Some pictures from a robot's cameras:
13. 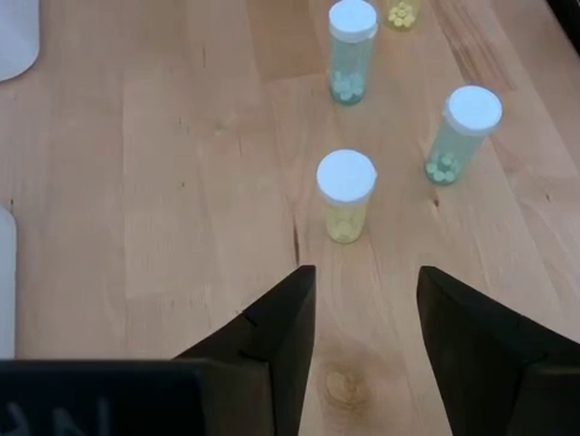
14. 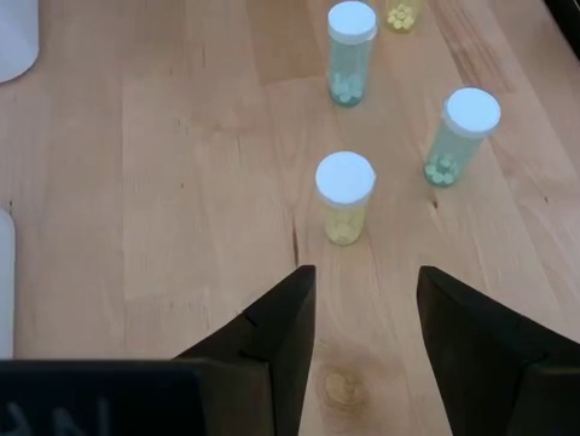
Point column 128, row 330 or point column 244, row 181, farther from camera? Point column 244, row 181.
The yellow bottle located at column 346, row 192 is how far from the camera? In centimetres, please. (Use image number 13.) 17.6 cm.
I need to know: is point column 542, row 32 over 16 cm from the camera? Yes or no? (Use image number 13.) Yes.
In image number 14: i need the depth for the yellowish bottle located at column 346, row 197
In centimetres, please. 17.6 cm.
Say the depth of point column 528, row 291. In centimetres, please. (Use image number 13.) 21.3 cm.
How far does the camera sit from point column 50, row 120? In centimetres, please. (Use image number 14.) 28.7 cm.
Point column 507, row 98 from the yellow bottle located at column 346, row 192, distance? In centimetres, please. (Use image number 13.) 18.0 cm.
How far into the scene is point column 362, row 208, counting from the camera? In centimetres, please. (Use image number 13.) 19.4 cm.
